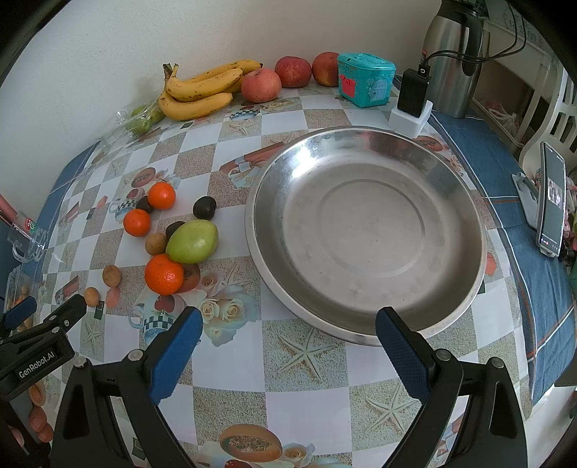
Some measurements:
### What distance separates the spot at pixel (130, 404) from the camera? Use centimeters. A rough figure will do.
4 centimeters

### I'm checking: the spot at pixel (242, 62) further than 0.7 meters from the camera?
no

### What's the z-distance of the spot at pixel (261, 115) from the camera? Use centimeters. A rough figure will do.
31 centimeters

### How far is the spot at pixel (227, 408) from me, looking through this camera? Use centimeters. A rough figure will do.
14 centimeters

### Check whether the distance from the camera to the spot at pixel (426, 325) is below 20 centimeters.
yes

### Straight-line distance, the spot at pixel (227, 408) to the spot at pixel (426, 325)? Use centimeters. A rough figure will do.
17 centimeters

